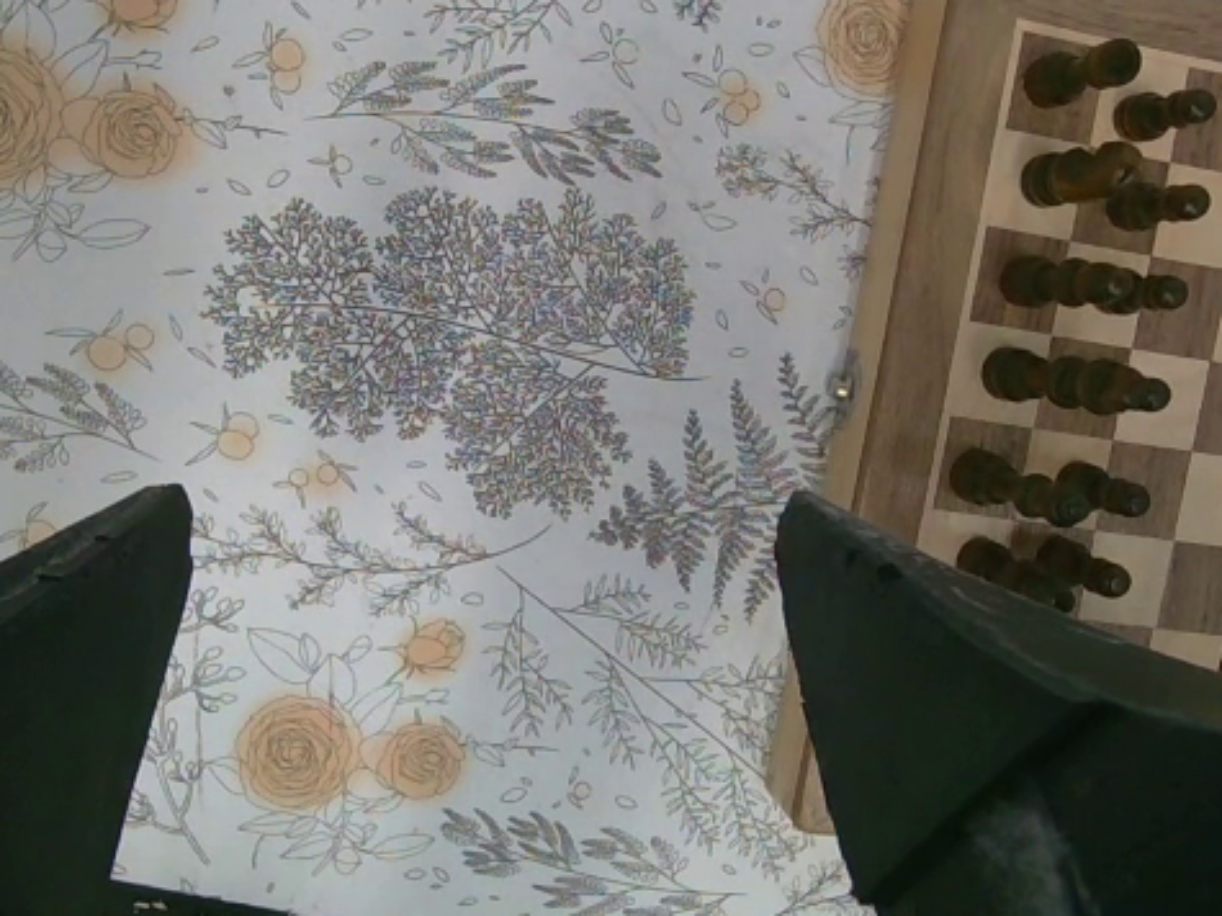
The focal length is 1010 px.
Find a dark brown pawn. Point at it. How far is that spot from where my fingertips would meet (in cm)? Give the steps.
Where the fingertips would meet: pixel (477, 507), depth ≈ 14.9 cm
Dark brown pawn: pixel (1066, 176), depth ≈ 29.8 cm
Forward = object depth - fingertip depth = 29.8 - 14.9 = 14.9 cm
Right of the fingertips ≈ 17.4 cm
Down from the fingertips ≈ -8.0 cm
Straight-line distance = sqrt(forward^2 + right^2 + down^2) = sqrt(14.9^2 + 17.4^2 + (-8.0)^2) = 24.3 cm
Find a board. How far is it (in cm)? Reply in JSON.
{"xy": [1215, 554], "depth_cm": 33.9}
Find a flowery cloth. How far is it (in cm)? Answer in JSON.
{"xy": [351, 142], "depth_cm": 31.1}
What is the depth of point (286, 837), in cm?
33.0
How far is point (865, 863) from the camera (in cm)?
11.2
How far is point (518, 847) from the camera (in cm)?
34.1
